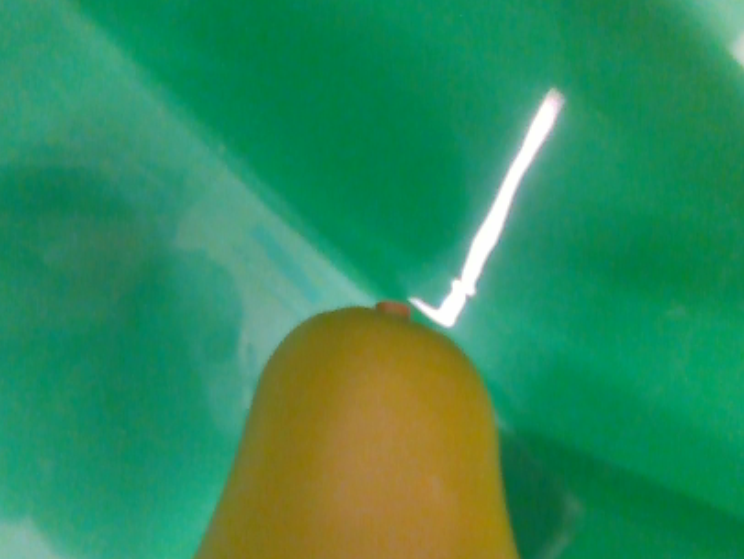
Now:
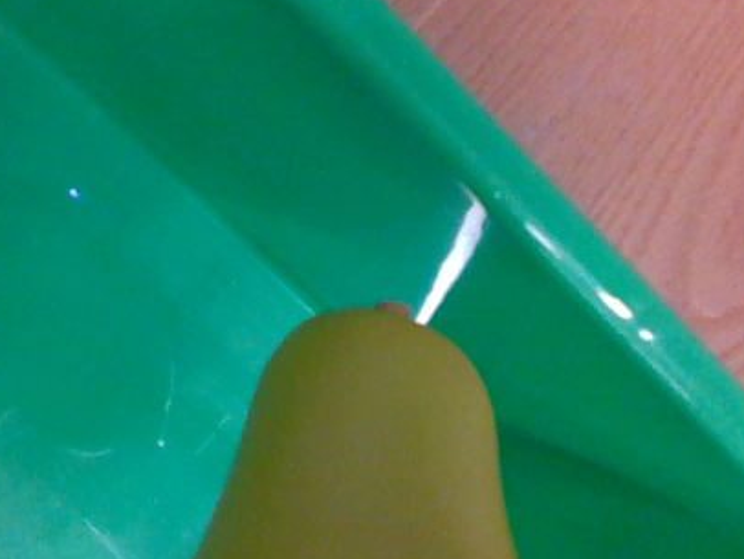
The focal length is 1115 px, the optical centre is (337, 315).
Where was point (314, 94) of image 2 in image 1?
[503, 8]
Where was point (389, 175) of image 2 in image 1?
[611, 142]
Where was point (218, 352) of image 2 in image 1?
hidden
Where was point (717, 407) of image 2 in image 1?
out of view
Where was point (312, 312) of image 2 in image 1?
hidden
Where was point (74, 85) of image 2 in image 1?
[96, 30]
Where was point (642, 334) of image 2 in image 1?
out of view
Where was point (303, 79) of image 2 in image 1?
out of view
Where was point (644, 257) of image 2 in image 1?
out of view
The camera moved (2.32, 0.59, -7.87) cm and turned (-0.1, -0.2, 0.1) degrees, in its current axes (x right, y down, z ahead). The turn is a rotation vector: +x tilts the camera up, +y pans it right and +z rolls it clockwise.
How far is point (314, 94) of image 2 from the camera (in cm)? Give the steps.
Match in image 1: (503, 8)
Lens distortion: small
Corrected for the turn = (503, 8) rotated by (0.1, 0.2, -0.1) degrees = (507, 5)
Shift in x = 507 - 314 = 193 px
Pixels from centre = 507 - 337 = 170 px
Depth = (focal length × move right - pixels from centre × move ahead) / shift = (1115 × 2.32 - 170 × (-7.87)) / 193 = (2586.8 - (-1337.9)) / 193 = 3924.7 / 193 = 20.3 cm
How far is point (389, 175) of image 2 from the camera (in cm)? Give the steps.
Match in image 1: (611, 142)
Lens distortion: small
Corrected for the turn = (611, 142) rotated by (0.1, 0.2, -0.1) degrees = (615, 139)
Shift in x = 615 - 389 = 226 px
Pixels from centre = 615 - 337 = 278 px
Depth = (focal length × move right - pixels from centre × move ahead) / shift = (1115 × 2.32 - 278 × (-7.87)) / 226 = (2586.8 - (-2187.86)) / 226 = 4774.66 / 226 = 21.1 cm
